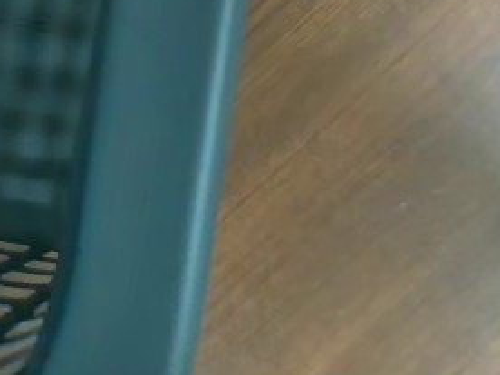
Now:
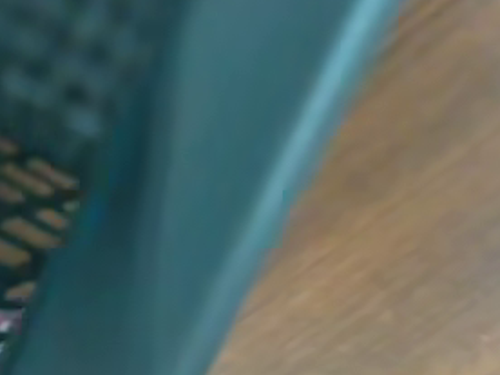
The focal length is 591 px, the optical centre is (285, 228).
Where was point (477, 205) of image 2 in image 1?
[319, 192]
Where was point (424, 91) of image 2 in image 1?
[260, 91]
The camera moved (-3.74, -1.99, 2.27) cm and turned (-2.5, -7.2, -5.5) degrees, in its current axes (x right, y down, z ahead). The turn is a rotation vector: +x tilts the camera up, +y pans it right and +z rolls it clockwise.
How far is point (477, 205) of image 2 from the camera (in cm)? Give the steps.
Same point in image 1: (319, 192)
Lens distortion: small
Without the rotation = (319, 192) rotated by (2.5, 7.2, 5.5) degrees = (399, 172)
Disparity in x = 399 - 477 = -78 px
Pixels from centre = 399 - 285 = 114 px
Depth = (focal length · move right - pixels from centre · move ahead) / disparity = (591 · (-3.74) - 114 · 2.27) / (-78) = (-2210.34 - 258.78) / (-78) = -2469.12 / (-78) = 31.7 cm
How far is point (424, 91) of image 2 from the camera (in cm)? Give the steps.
Same point in image 1: (260, 91)
Lens distortion: small
Without the rotation = (260, 91) rotated by (2.5, 7.2, 5.5) degrees = (349, 65)
Disparity in x = 349 - 424 = -75 px
Pixels from centre = 349 - 285 = 64 px
Depth = (focal length · move right - pixels from centre · move ahead) / disparity = (591 · (-3.74) - 64 · 2.27) / (-75) = (-2210.34 - 145.28) / (-75) = -2355.62 / (-75) = 31.4 cm
